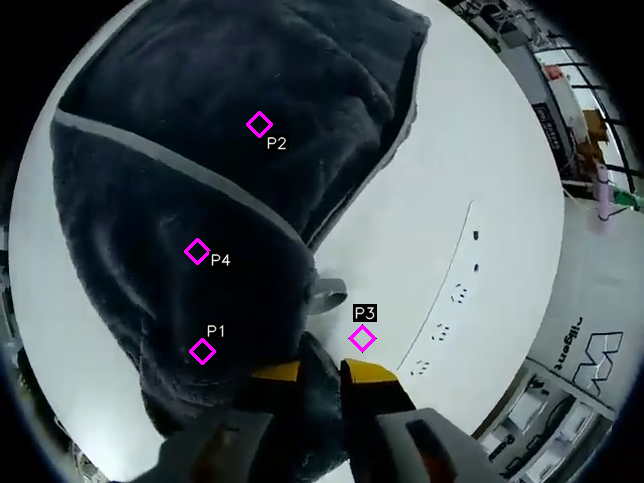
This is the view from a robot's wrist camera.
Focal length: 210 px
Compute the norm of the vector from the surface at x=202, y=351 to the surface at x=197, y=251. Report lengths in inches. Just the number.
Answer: 1.8
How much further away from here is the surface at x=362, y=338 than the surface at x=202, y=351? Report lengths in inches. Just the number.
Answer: 3.0
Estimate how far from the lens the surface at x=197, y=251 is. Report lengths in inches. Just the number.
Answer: 3.0
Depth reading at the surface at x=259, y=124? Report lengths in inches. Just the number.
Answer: 3.2
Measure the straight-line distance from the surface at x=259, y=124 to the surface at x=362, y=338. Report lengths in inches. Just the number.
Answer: 6.2
